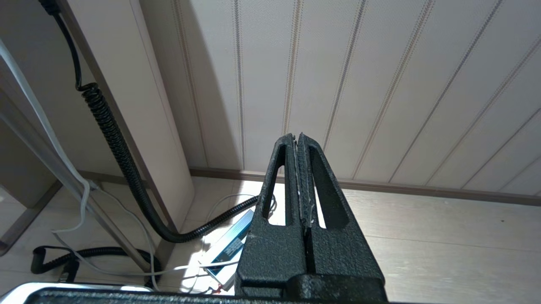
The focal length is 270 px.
Please determine whether the spot at 473,283 is closer to the camera than the spot at 126,38. True or false? False
Of the two, the spot at 229,261 and the spot at 372,166, which is closest to the camera? Answer in a sentence. The nearer one is the spot at 229,261.
What depth does the camera see the spot at 531,251 at in centimetres? Tell me briefly. 80.8 centimetres or so.
What depth does the camera see the spot at 66,273 at in centimetres? Tell me briefly. Approximately 72.3 centimetres.
